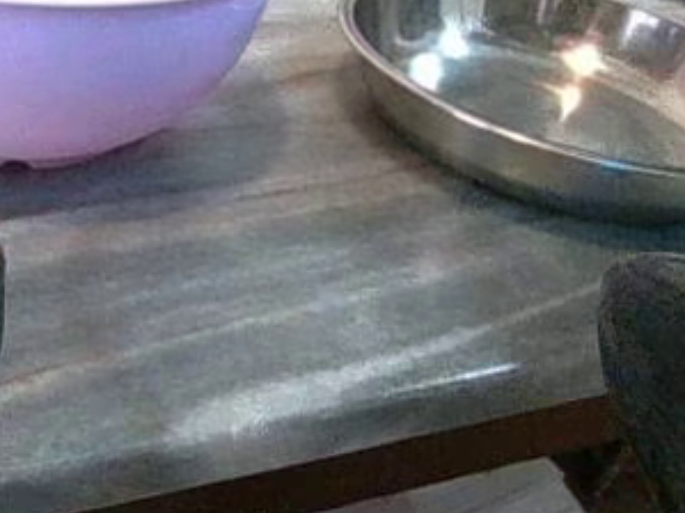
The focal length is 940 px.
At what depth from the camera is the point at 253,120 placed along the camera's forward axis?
29.8 cm

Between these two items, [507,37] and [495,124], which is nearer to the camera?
[495,124]

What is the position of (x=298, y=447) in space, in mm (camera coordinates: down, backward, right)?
(43, -207, -10)

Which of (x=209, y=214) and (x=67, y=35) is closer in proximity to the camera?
(x=67, y=35)

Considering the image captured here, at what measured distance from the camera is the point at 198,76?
233mm

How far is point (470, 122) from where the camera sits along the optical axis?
263 millimetres

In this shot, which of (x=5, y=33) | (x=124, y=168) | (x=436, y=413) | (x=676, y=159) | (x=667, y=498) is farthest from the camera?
(x=676, y=159)

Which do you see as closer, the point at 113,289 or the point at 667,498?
the point at 667,498

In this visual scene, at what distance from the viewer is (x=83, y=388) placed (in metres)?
0.19

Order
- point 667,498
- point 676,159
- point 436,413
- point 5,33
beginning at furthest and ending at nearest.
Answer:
point 676,159
point 436,413
point 5,33
point 667,498

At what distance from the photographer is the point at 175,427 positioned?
190 millimetres

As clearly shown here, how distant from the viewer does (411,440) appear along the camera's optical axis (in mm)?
225

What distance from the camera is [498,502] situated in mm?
828

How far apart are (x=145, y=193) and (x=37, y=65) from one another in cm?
5.9

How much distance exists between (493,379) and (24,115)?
5.09 inches

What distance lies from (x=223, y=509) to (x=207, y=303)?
0.05m

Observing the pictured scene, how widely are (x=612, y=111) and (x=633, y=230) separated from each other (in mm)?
67

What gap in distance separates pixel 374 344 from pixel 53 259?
0.08 meters

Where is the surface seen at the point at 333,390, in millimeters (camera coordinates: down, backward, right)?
(30, -208, -2)

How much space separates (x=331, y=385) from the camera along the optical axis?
20.8cm

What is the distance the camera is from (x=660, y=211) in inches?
11.04

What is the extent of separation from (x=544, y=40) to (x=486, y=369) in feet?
0.59

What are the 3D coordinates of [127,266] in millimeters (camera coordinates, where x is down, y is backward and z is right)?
(3, -224, -53)
